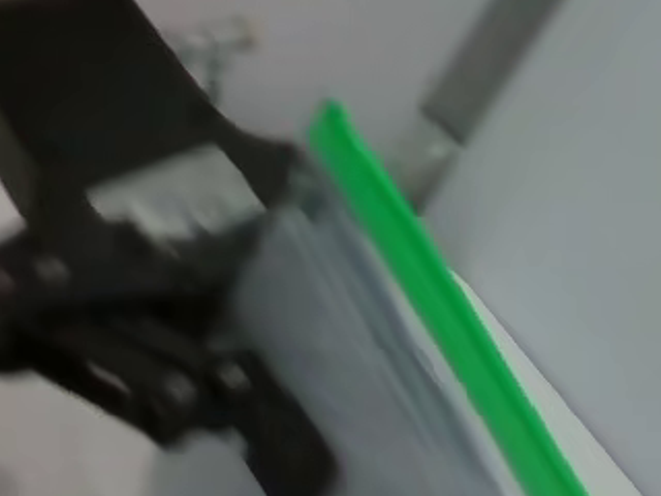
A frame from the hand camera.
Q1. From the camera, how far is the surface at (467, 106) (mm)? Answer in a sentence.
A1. Looking through the camera, the surface at (467, 106) is about 978 mm away.

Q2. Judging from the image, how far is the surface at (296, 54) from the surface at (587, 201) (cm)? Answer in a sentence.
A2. The surface at (587, 201) lies at a distance from the surface at (296, 54) of about 24.1 cm.

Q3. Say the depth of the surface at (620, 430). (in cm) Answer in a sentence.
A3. The surface at (620, 430) lies at roughly 77.1 cm from the camera.

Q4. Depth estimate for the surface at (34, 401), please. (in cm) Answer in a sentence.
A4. Looking through the camera, the surface at (34, 401) is about 42.2 cm away.

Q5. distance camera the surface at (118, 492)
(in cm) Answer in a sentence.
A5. The surface at (118, 492) lies at roughly 40.3 cm from the camera.

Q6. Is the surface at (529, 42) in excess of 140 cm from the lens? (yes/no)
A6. no

